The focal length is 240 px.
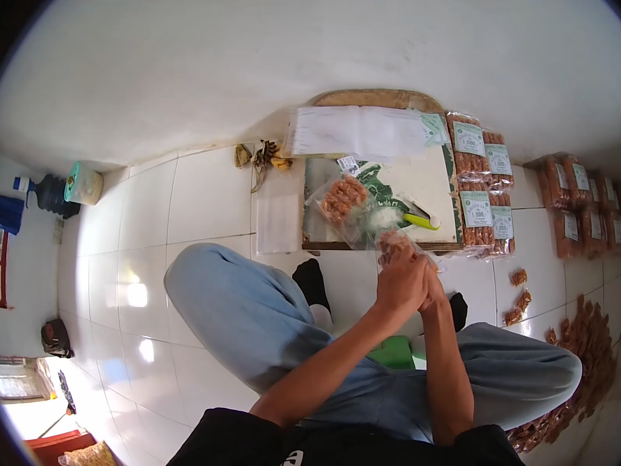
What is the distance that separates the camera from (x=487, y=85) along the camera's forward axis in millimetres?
498

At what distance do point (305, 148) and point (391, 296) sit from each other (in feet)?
1.41

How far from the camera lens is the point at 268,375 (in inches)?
12.76

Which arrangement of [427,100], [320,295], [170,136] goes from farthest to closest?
[170,136] → [320,295] → [427,100]

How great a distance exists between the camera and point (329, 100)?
56.7cm

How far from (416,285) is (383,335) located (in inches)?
3.63

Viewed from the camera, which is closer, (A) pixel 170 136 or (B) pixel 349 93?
(B) pixel 349 93

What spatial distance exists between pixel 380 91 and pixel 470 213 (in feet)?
1.31

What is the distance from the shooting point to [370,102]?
0.56 meters

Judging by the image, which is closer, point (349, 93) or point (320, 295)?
point (349, 93)

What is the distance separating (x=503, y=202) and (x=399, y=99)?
439 millimetres

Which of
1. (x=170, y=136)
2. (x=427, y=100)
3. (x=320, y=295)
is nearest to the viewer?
(x=427, y=100)

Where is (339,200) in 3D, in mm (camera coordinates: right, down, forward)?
(64, -74, 528)

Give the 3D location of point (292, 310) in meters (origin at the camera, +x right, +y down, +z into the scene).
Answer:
(-0.031, 0.132, 0.389)

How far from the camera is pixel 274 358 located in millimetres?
323

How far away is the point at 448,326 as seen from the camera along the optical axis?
354 millimetres

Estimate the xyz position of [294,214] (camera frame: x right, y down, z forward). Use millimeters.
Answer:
(-53, -58, 764)

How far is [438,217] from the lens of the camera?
19.92 inches

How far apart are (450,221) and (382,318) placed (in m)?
0.33

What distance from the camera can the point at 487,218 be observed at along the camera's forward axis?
1.664 ft

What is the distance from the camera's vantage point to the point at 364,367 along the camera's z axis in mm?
389

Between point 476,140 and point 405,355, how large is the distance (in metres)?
0.62

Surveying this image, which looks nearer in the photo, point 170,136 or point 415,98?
point 415,98
